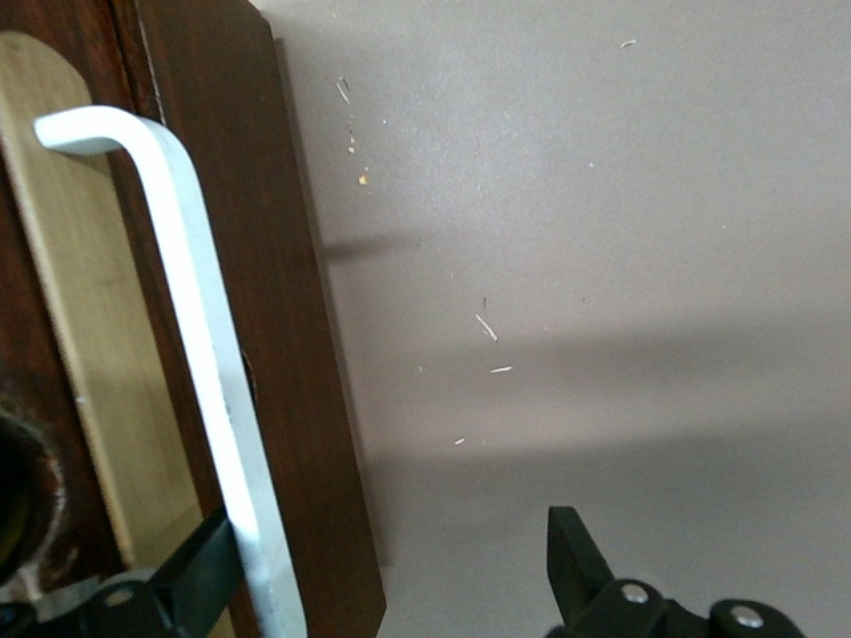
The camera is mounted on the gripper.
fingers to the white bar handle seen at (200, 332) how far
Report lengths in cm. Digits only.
8.5
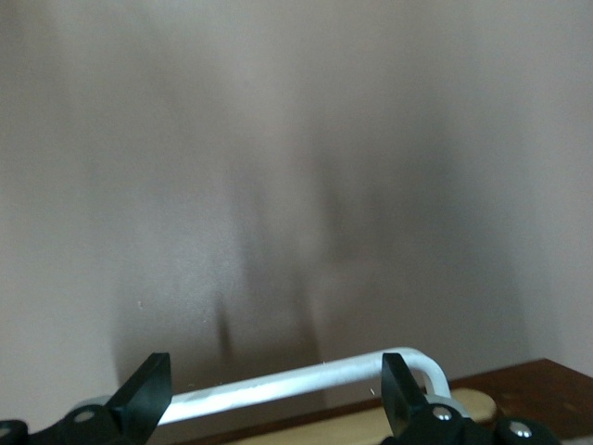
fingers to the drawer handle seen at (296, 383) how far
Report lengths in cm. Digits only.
2.4
